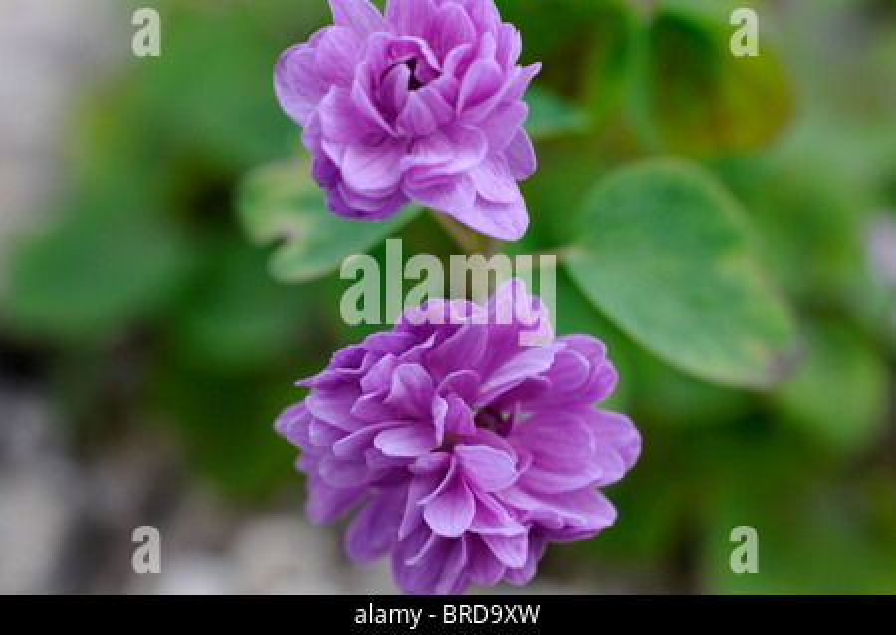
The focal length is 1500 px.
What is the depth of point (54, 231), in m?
0.163
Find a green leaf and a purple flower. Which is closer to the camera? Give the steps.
Green leaf: at (681, 275), depth ~ 11.3 cm
Purple flower: at (464, 440), depth ~ 9.1 cm
Comparison: 9.1 < 11.3
Answer: purple flower
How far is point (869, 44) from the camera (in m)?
0.168
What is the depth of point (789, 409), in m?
0.140
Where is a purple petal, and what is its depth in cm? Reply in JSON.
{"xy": [558, 452], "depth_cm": 9.4}
